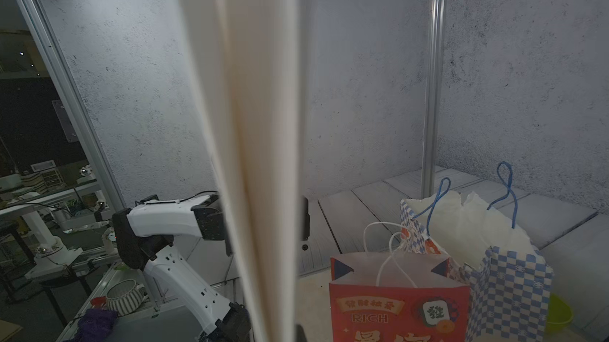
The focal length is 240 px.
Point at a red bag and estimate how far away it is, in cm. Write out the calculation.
Position in the image: (400, 325)
Edges: (332, 323), (466, 323)
Size in the image = 466 - 332 = 134 px
Actual size: about 20.4 cm
Depth = focal length * actual size / size in the image = 240 * 20.4 / 134 = 36.5 cm
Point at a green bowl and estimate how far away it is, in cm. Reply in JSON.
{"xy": [560, 314], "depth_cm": 52.0}
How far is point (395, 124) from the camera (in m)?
0.782
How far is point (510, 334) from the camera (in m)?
0.432
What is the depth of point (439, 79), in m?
0.742
